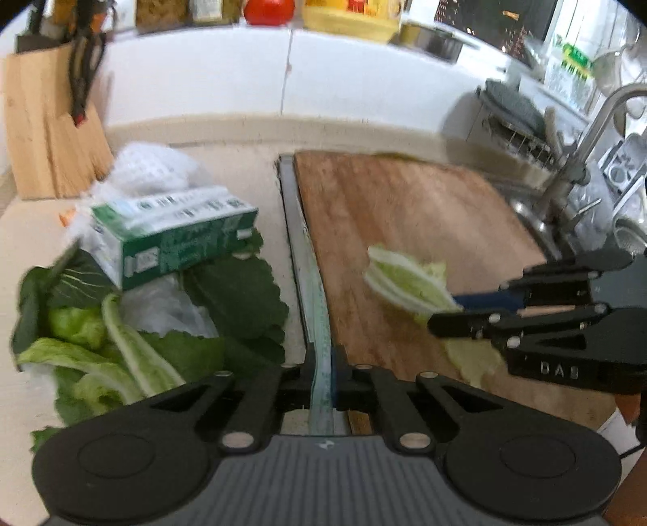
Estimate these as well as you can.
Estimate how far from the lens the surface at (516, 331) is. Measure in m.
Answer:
0.138 m
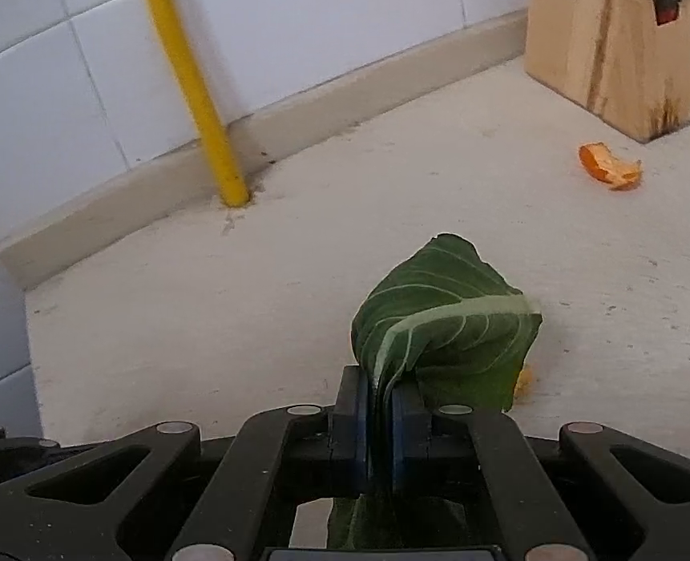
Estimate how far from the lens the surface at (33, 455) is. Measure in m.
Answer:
0.182 m
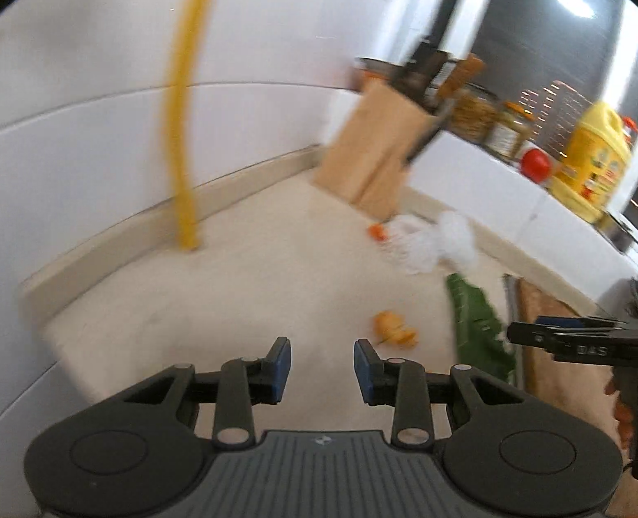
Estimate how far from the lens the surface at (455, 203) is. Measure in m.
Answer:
0.533 m
